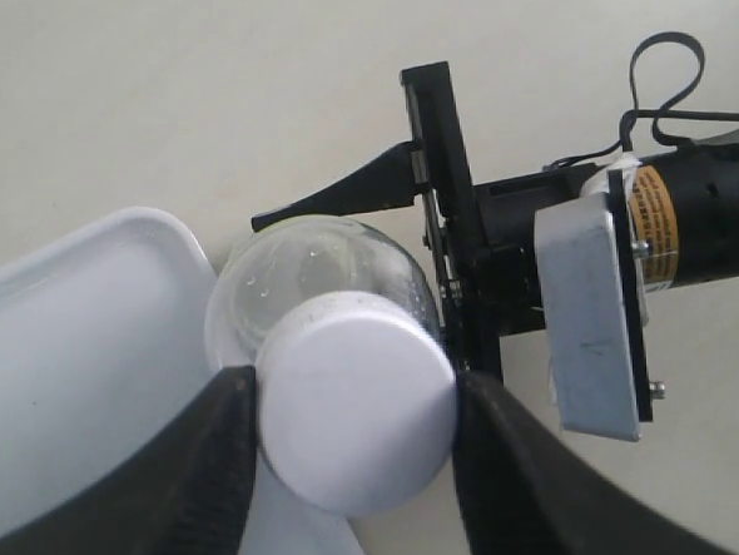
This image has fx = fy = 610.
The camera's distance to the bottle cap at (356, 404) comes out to 10.1 cm.
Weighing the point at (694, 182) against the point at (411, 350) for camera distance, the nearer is the point at (411, 350).
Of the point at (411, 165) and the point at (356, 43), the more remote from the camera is the point at (356, 43).
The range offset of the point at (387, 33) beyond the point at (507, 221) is 11.9 cm.
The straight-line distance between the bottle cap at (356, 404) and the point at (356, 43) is 28.9 cm.
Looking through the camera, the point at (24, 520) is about 31.5 cm away.
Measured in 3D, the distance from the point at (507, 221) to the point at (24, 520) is 28.0 cm.
